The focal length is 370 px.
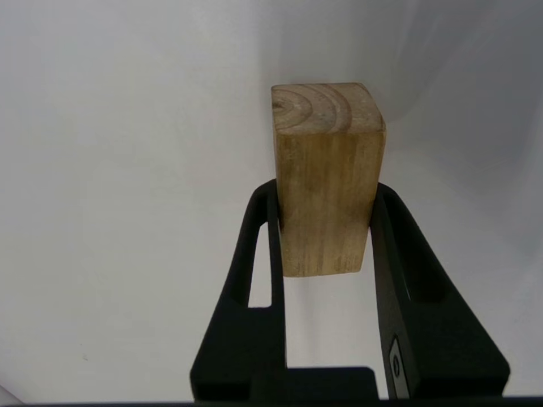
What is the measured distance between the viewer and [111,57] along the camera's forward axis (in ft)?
0.443

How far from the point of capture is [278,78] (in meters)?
0.125

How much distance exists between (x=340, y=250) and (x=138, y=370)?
0.905 feet

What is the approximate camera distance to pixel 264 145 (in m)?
0.144

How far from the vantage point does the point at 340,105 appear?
101 millimetres

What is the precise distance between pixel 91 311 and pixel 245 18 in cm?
23.7

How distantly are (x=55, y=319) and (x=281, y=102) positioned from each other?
10.78 inches

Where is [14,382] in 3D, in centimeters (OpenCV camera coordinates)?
(-27.7, 19.4, 41.3)

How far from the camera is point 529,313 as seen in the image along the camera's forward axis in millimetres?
172

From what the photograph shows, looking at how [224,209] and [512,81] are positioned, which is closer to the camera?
[512,81]

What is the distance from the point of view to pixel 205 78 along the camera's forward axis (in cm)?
13.2

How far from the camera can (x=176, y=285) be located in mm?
222

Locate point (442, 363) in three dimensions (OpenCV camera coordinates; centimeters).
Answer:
(3.0, 2.8, 6.1)

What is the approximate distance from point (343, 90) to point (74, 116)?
112 mm

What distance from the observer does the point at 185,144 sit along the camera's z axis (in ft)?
0.501

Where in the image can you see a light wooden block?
(326, 170)

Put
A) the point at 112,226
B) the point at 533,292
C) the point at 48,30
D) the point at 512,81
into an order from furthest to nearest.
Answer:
1. the point at 112,226
2. the point at 533,292
3. the point at 48,30
4. the point at 512,81

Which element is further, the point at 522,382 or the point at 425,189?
the point at 522,382
